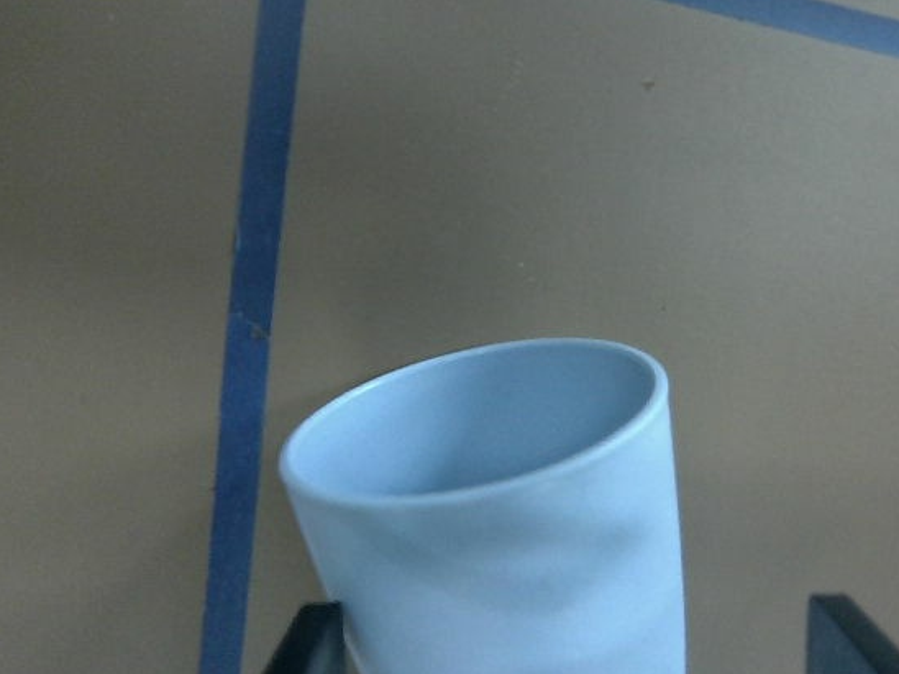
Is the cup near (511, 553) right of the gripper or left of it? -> left
